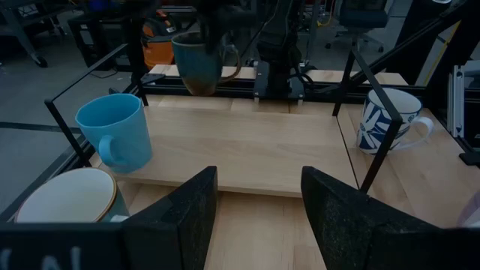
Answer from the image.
The length of the light blue mug at (118, 149) is about 12.0 cm.
The range from the camera to the light blue mug at (118, 149) is 33.6 cm.
